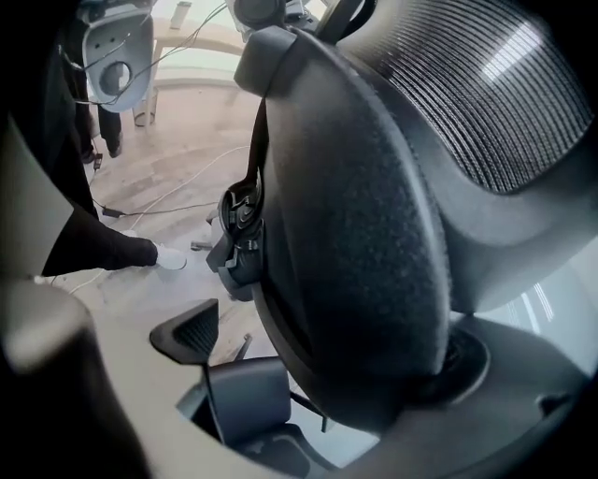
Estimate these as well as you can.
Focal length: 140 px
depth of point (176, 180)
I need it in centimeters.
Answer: I'd estimate 71.7 cm.
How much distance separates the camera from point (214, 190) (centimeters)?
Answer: I'd estimate 89.1 cm.
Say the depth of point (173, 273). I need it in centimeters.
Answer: It's 63.6 cm away.
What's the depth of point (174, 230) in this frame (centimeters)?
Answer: I'd estimate 68.6 cm.
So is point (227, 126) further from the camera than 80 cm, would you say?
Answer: Yes.
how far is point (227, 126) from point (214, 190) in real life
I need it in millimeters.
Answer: 741 mm or so.
